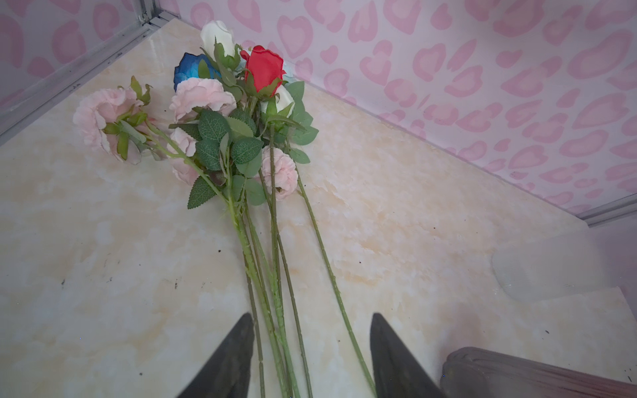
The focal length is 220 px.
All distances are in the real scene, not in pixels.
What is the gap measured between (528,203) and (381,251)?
48.4cm

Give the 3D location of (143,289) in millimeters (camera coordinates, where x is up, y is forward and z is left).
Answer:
(-87, 227, 170)

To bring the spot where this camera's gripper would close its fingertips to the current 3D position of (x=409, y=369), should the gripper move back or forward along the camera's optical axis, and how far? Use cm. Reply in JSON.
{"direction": "back", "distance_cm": 3.0}

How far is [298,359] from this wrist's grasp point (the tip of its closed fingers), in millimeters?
188

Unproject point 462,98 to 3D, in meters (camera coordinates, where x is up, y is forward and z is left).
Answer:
(0.199, 0.470, -0.322)

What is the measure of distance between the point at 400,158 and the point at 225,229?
1.210 ft

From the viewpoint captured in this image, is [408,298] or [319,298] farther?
[408,298]

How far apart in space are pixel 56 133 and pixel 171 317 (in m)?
0.254

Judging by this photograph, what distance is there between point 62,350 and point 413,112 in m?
0.637

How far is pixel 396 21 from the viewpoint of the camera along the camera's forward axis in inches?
15.65

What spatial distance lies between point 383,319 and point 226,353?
2.26 inches

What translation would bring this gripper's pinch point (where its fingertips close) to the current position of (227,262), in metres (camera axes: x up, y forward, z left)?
(-0.019, 0.170, 0.097)

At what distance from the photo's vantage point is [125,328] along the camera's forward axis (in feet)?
0.688

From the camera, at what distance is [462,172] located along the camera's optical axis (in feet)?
1.696

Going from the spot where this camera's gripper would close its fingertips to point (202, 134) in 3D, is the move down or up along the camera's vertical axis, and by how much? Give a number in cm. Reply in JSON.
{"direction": "up", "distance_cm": 11.9}

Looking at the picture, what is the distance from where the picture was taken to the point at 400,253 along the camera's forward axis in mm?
354

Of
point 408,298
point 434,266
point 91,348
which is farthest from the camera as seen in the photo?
point 434,266

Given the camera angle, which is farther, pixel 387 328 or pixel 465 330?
pixel 465 330

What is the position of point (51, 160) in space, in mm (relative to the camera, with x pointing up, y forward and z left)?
(42, 254, 295)

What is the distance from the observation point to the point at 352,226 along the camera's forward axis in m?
0.347

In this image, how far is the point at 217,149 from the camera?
256 mm

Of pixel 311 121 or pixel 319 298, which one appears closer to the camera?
pixel 319 298

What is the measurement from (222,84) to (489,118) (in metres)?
0.548

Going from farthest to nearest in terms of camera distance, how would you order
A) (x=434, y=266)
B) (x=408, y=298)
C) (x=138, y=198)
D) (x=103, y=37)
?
(x=103, y=37) → (x=434, y=266) → (x=408, y=298) → (x=138, y=198)

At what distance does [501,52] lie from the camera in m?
0.401

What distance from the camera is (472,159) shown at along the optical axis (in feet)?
1.884

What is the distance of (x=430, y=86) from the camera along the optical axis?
0.467 m
